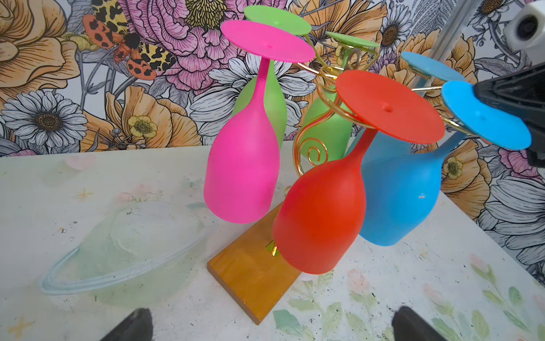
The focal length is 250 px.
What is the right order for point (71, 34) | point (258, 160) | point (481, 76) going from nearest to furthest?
point (258, 160) → point (71, 34) → point (481, 76)

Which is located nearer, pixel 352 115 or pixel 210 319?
pixel 352 115

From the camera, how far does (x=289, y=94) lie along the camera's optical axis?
692 millimetres

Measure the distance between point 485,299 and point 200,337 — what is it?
0.56 meters

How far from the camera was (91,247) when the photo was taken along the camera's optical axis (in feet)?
1.31

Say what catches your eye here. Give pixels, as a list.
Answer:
- clear glass dish (127, 253)

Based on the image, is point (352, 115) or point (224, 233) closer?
point (352, 115)

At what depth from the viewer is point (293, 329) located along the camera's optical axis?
0.37 metres

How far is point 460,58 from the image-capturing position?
0.75m

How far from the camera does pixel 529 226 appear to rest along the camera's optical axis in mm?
631

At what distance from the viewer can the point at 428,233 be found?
600 mm

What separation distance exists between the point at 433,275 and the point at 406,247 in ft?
0.22

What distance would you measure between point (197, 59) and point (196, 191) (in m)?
0.27

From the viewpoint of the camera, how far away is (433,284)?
0.49m

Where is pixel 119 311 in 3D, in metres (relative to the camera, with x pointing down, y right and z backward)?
(0.186, -0.216, -0.343)

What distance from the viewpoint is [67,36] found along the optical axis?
44.1cm

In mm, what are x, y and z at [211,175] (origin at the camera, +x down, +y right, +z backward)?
(5, -64, -259)

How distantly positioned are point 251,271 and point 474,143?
0.74 m
